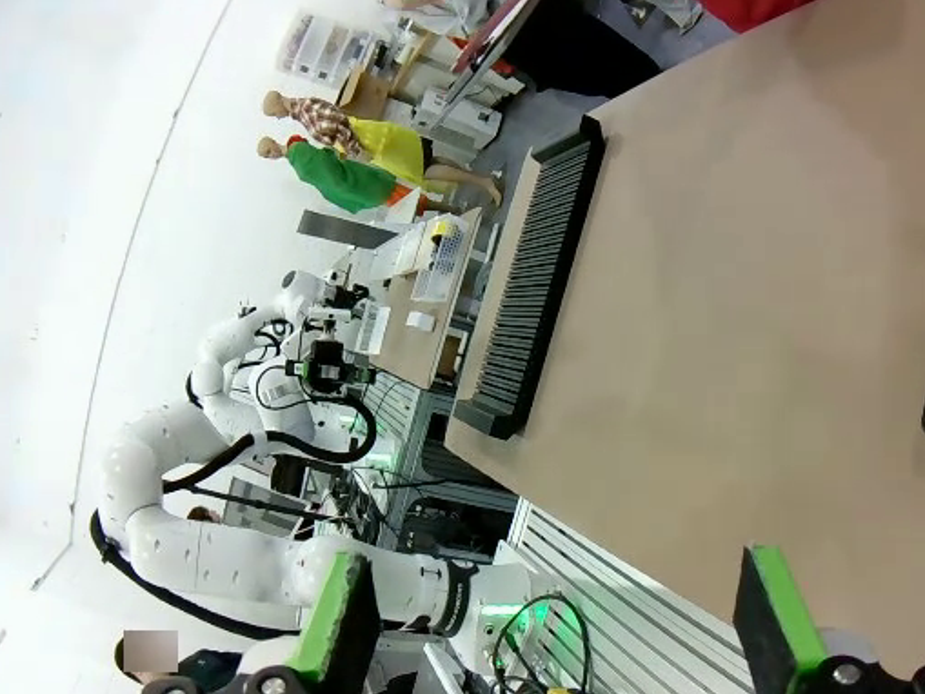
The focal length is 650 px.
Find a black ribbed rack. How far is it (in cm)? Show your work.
Pixel: (498, 409)
Endpoints: (484, 434), (583, 116)
Span in pixels = √((583 − 484)² + (434 − 116)²) = 333 px
Real span ≈ 48.0 cm
Depth = focal length × real span / span in pixels = 650 × 48.0 / 333 = 93.7 cm
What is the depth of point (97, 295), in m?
4.303
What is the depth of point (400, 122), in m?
4.880
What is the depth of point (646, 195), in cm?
77.0
